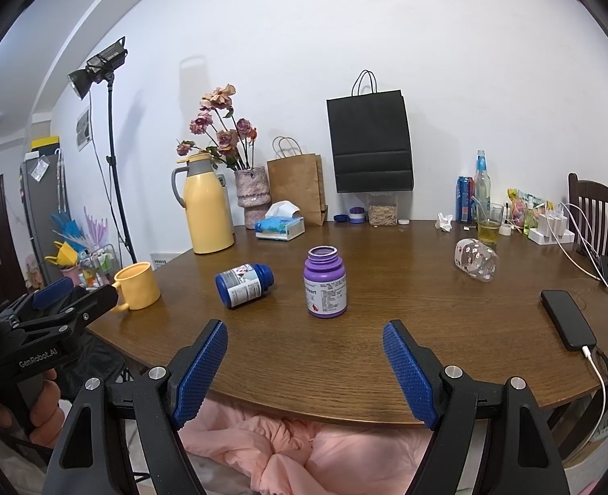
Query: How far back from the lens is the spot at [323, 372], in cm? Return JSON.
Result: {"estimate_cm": 26.5}
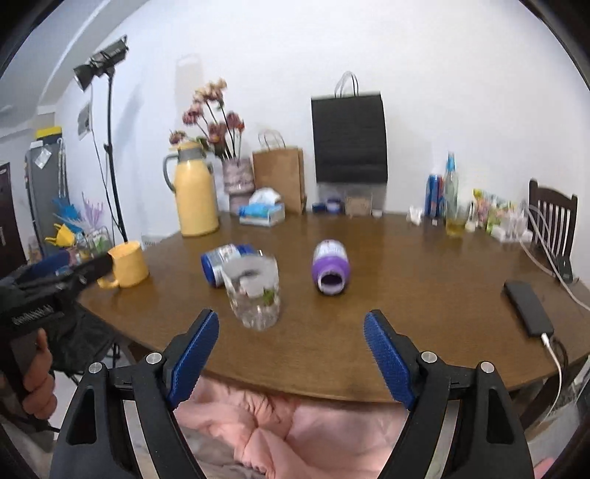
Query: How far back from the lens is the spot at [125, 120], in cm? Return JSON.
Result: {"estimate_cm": 102.8}
